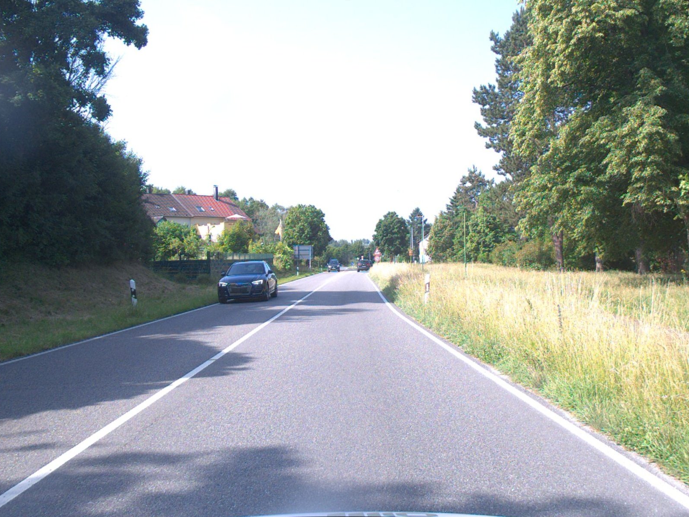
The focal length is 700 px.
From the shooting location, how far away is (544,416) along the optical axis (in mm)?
6794

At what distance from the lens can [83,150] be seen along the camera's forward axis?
25536 mm

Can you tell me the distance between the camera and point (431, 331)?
568 inches

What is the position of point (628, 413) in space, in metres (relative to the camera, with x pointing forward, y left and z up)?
(6.35, -2.59, -1.35)

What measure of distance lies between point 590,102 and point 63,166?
21.5 m

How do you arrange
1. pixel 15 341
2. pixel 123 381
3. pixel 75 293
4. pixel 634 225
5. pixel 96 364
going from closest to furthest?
pixel 123 381, pixel 96 364, pixel 15 341, pixel 75 293, pixel 634 225

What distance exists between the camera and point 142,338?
13.9 m

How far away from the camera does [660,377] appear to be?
241 inches

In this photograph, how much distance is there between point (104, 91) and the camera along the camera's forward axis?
26.0m

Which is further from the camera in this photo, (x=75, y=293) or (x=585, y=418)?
(x=75, y=293)

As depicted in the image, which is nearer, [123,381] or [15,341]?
[123,381]

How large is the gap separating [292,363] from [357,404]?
114 inches

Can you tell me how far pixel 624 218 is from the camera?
31197mm

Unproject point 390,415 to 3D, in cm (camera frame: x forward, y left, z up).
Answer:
(674, -45, -145)

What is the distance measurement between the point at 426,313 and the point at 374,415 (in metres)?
9.96

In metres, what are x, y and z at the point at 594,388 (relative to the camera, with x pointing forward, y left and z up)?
(7.03, -2.53, -1.26)

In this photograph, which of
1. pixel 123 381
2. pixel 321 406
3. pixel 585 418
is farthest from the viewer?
pixel 123 381

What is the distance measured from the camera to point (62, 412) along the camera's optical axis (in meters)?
7.16

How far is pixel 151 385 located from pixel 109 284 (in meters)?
19.9

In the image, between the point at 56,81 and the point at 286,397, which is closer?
the point at 286,397

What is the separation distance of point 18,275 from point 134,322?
653cm

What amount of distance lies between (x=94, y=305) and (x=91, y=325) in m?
6.82

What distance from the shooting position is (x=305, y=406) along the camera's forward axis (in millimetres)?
7235
